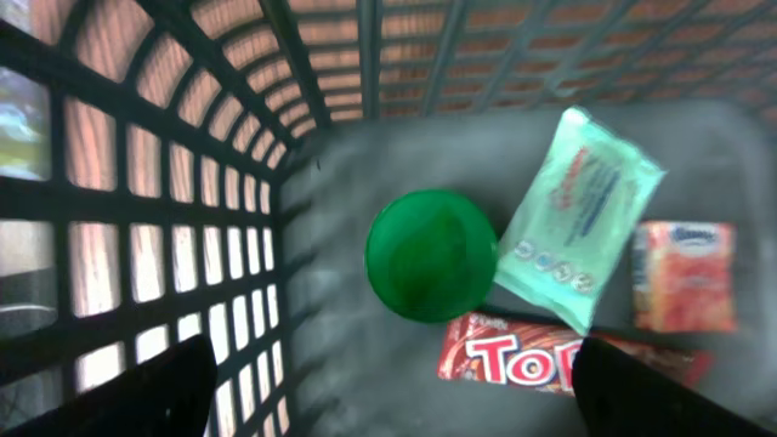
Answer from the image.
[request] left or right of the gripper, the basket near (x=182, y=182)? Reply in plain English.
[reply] Relative to the gripper, the basket near (x=182, y=182) is on the left.
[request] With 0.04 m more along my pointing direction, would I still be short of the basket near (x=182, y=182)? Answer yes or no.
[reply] yes
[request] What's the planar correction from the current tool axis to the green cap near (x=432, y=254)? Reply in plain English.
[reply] The in-plane displacement from the gripper axis to the green cap near (x=432, y=254) amounts to 2.1 cm right and 2.7 cm down.
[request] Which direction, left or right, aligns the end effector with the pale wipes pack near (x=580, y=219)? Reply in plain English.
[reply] The pale wipes pack near (x=580, y=219) is positioned to the gripper's right.
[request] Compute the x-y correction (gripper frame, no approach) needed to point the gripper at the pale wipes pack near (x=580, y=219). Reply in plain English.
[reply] To center the pale wipes pack near (x=580, y=219) on the tool axis, the gripper moves 12.6 cm right and 4.2 cm down.
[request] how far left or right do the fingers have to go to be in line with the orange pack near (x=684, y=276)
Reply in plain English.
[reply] The lateral move that lines the hand up with the orange pack near (x=684, y=276) is 19.2 cm right.
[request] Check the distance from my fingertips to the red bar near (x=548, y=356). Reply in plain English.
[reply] Measured from the fingertips, the red bar near (x=548, y=356) is 19.9 cm away.
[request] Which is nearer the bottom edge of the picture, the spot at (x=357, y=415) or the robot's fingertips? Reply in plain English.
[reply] The spot at (x=357, y=415) is nearer the bottom of the picture than the robot's fingertips.
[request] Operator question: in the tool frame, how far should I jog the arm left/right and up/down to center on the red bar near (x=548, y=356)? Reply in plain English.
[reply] In the gripper's frame, pointing the fingers straight at the red bar near (x=548, y=356) calls for a shift of 10.3 cm right and 12.1 cm down.
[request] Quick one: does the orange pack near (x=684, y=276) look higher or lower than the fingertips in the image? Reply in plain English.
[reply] The orange pack near (x=684, y=276) is higher in the image.
